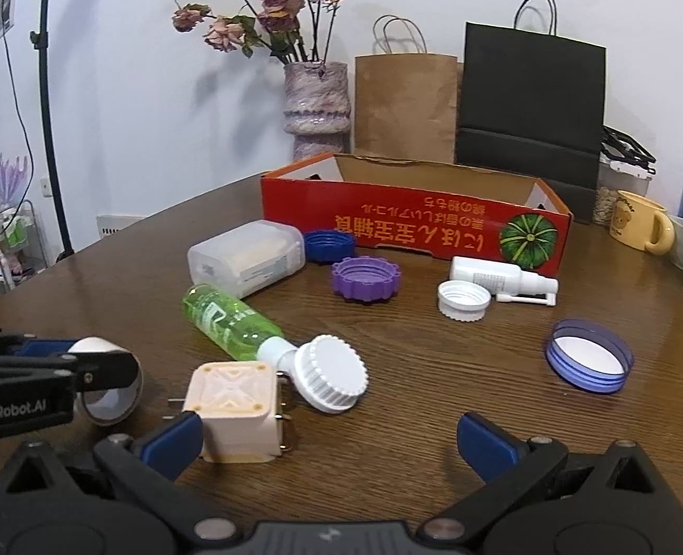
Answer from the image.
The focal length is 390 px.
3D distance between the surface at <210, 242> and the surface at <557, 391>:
29.2 centimeters
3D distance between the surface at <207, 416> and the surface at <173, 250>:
32.0 centimeters
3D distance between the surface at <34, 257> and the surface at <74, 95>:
87.8 centimeters
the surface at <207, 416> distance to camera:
15.3 centimeters
